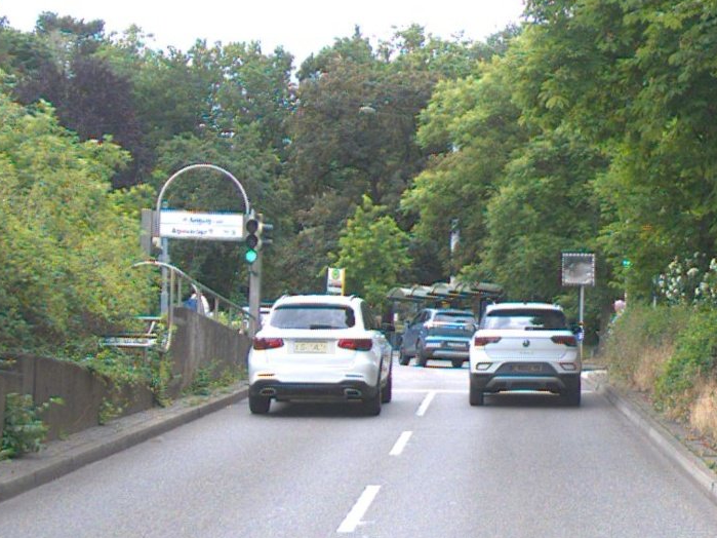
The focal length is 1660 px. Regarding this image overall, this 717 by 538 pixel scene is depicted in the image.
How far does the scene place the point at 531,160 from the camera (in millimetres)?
54953

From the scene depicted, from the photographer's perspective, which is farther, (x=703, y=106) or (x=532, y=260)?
(x=532, y=260)

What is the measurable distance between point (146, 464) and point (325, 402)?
6278 mm

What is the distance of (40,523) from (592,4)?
1338 centimetres

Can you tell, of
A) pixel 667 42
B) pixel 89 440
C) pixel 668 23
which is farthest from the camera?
pixel 667 42

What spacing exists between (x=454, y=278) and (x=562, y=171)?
60.0 ft

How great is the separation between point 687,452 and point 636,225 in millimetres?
14673

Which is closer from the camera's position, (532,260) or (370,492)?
(370,492)

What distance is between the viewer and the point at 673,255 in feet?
106

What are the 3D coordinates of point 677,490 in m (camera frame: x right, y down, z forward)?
(2.86, 1.90, 14.67)

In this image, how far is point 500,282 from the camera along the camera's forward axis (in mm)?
59231

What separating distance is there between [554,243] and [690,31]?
1307 inches

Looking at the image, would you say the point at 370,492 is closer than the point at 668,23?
Yes

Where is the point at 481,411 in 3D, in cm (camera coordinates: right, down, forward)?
(186, 205, 2504)

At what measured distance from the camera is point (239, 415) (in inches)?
944

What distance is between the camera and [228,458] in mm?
17401

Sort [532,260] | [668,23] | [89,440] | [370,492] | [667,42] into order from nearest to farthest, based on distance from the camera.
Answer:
1. [370,492]
2. [89,440]
3. [668,23]
4. [667,42]
5. [532,260]

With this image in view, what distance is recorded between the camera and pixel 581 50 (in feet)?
79.0

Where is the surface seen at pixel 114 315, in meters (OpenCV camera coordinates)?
(-3.21, 0.60, 22.47)

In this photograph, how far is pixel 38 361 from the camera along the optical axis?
53.6 feet

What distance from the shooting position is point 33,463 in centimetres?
1522

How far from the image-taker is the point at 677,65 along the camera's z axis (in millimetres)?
21582

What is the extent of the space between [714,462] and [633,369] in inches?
512
